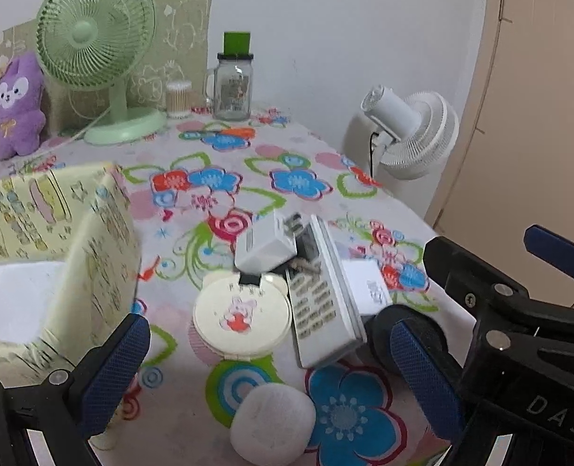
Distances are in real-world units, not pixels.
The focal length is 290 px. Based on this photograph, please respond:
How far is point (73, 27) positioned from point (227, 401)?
1.633 feet

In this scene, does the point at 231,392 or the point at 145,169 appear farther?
the point at 145,169

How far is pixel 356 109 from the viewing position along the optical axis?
2.746 feet

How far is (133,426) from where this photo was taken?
0.132 meters

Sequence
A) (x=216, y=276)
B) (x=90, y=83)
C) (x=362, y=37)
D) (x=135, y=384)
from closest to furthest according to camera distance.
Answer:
(x=135, y=384) → (x=216, y=276) → (x=90, y=83) → (x=362, y=37)

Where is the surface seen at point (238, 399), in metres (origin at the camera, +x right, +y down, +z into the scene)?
(-0.030, 0.107, 0.162)

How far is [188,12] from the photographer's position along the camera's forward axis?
475mm

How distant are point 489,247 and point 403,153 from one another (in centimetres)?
67.6

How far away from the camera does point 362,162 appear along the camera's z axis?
0.986 m

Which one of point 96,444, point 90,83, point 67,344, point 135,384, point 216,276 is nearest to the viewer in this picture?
point 67,344

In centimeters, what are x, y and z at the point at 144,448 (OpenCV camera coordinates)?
(-8.3, 13.0, 12.2)

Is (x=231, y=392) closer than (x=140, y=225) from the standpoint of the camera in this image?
Yes

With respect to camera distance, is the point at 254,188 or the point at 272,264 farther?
the point at 254,188

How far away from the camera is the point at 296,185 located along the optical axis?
0.376 meters

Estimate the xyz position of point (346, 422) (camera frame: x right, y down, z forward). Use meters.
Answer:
(0.040, 0.122, 0.156)

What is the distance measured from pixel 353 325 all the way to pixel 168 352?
127 millimetres

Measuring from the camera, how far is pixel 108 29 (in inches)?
11.15

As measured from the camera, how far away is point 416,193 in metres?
1.240

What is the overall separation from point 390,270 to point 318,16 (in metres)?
0.683

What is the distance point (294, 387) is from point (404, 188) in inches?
46.23

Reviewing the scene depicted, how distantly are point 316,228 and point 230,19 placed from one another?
58.9cm

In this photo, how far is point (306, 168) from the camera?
0.421 metres

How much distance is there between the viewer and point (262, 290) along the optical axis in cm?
22.6
